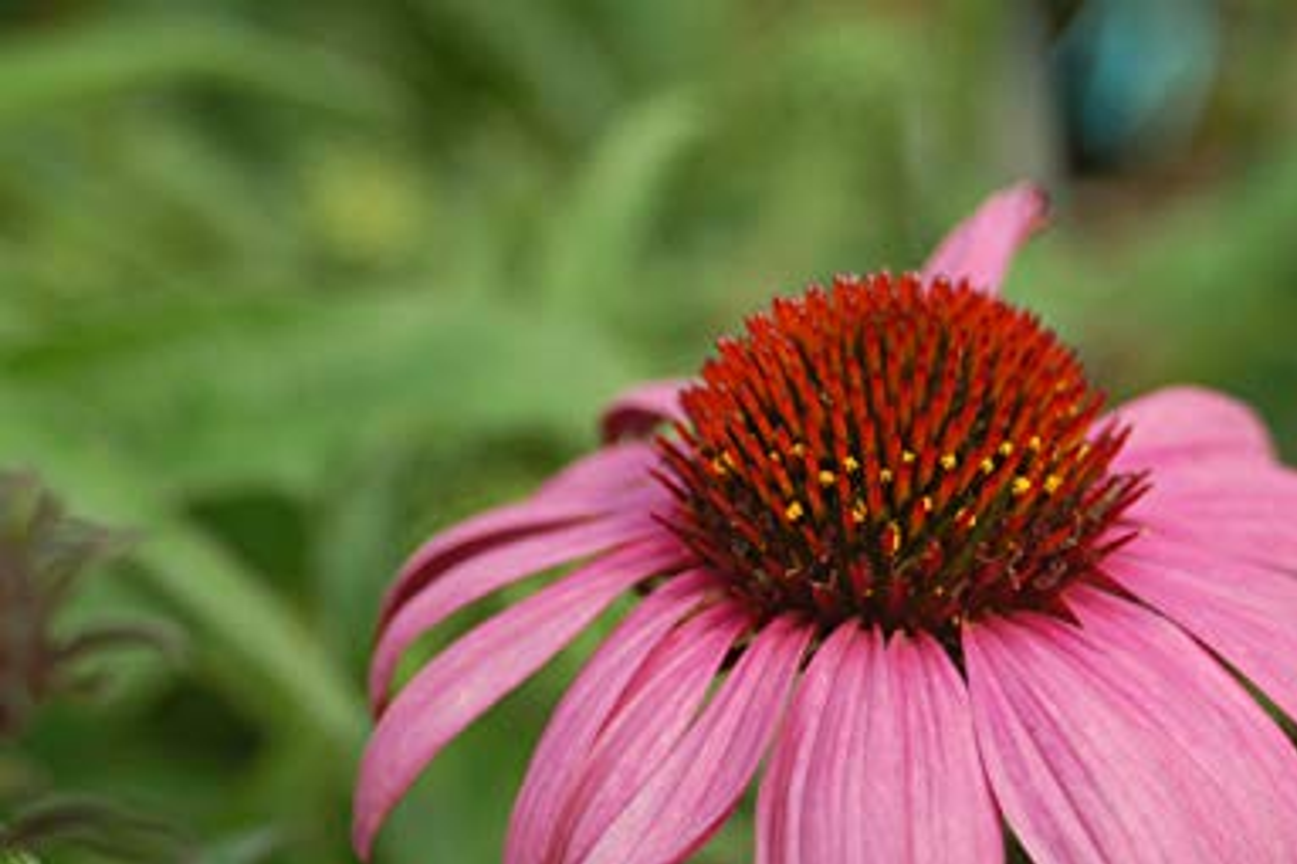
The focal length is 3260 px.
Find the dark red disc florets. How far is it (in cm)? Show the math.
Location: (895, 459)
Opposite edges: (665, 448), (1142, 482)
Apparent size = √((1142 - 665)² + (482 - 448)²) = 478 px
Actual size ≈ 3.7 cm
Distance from the camera = focal length · actual size / apparent size = 3260 · 3.7 / 478 = 25.2 cm
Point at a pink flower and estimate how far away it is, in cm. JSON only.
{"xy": [926, 665], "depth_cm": 23.6}
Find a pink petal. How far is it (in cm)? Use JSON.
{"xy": [878, 852], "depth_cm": 21.8}
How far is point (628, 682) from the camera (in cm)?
23.6
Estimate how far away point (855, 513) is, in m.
0.249
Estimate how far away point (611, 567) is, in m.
0.254
